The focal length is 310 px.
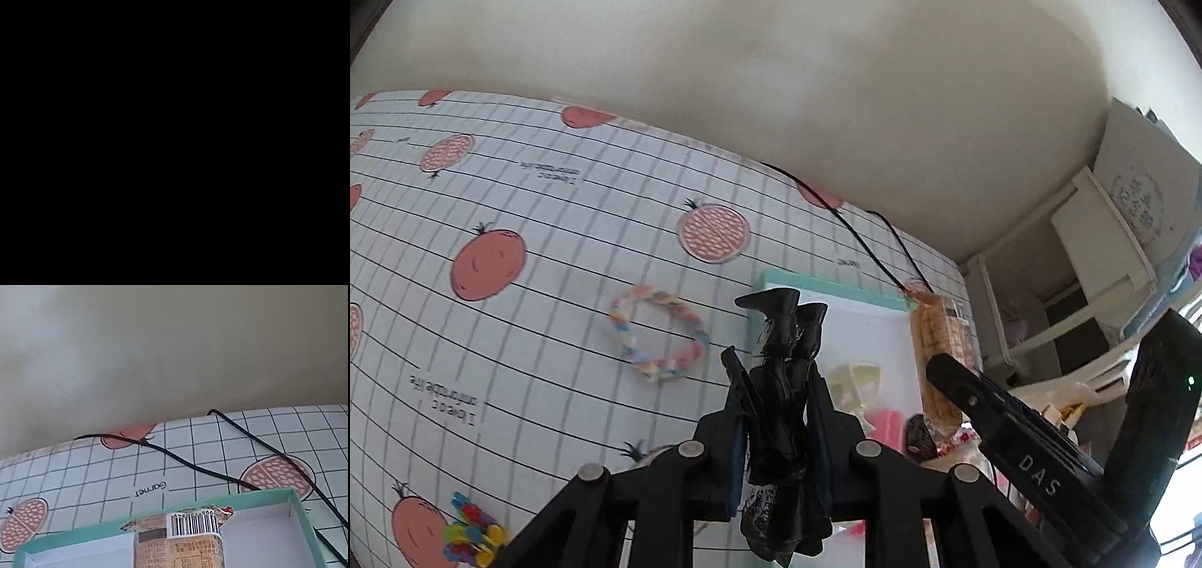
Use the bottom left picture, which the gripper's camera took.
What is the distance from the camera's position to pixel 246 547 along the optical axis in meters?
0.207

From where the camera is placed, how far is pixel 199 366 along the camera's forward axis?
0.398 metres

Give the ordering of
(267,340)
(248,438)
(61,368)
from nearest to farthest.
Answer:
(248,438) < (267,340) < (61,368)

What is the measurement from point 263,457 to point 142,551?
0.625 feet

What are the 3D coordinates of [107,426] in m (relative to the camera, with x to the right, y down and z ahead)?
(-0.099, -0.002, 0.459)

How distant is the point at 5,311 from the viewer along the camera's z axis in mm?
347

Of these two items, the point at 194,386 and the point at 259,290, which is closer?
the point at 259,290

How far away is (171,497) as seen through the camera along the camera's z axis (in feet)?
0.876

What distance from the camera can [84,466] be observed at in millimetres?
333

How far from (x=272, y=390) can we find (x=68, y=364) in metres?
0.274

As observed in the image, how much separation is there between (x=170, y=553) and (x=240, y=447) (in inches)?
7.74

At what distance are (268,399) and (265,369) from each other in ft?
0.153

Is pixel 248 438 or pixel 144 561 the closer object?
pixel 144 561

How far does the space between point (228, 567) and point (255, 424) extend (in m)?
0.167

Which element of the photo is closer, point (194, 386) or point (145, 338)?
point (145, 338)

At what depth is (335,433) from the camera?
28.8cm

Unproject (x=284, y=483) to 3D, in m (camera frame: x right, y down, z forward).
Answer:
(0.096, 0.045, 0.252)

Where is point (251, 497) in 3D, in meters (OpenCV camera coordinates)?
(0.056, 0.050, 0.212)

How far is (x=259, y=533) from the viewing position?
0.213 m

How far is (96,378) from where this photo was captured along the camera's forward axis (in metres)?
0.413

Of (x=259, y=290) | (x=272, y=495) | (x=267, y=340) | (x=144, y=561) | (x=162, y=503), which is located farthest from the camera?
(x=267, y=340)

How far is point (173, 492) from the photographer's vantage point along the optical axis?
0.271 metres

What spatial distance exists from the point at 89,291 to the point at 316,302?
26.5 centimetres
